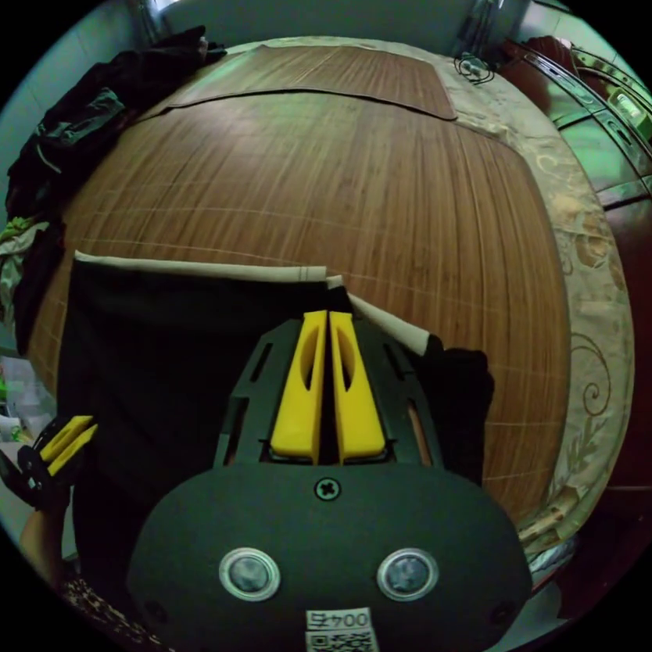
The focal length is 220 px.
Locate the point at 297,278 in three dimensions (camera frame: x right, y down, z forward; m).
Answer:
(-0.022, -0.037, 0.165)

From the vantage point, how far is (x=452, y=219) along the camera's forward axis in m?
0.24

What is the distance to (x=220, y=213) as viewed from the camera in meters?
0.24

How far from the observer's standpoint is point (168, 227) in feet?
0.77

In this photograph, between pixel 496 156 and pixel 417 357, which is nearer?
pixel 417 357

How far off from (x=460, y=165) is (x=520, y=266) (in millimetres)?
192

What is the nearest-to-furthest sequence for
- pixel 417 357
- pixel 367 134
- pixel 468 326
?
pixel 417 357 → pixel 468 326 → pixel 367 134

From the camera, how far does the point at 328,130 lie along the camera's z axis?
267 millimetres

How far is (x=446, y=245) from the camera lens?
0.753 feet

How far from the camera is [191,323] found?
169mm

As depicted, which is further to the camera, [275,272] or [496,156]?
[496,156]

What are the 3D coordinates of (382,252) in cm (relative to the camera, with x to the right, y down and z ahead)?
(6.2, -8.1, 22.7)

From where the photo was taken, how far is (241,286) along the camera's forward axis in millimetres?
172

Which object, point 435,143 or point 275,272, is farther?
point 435,143

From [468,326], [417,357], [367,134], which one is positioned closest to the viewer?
[417,357]

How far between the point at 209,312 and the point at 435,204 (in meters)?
0.29

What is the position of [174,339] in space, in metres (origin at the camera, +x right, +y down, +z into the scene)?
(-0.137, 0.013, 0.171)

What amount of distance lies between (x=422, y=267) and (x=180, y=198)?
1.127 feet

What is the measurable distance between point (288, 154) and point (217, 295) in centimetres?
24.0

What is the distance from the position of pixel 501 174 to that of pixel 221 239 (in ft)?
1.56

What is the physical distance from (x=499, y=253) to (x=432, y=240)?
0.10 metres

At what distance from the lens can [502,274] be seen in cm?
22.1

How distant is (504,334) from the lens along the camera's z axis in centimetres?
20.6
